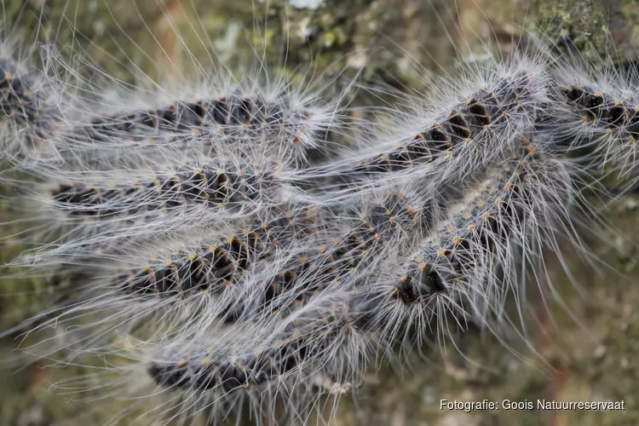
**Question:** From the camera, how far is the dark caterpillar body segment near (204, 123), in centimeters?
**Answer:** Approximately 7.2 cm.

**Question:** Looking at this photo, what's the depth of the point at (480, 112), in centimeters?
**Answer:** Approximately 6.8 cm.

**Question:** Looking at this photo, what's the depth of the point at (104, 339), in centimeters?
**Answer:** Approximately 7.6 cm.

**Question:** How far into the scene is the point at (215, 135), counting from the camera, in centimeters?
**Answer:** Approximately 7.2 cm.

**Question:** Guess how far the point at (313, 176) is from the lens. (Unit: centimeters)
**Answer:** Approximately 7.2 cm.

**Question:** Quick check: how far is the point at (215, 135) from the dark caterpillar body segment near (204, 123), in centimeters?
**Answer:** Approximately 0.2 cm.

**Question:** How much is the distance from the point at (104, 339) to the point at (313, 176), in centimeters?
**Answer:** Approximately 2.8 cm.

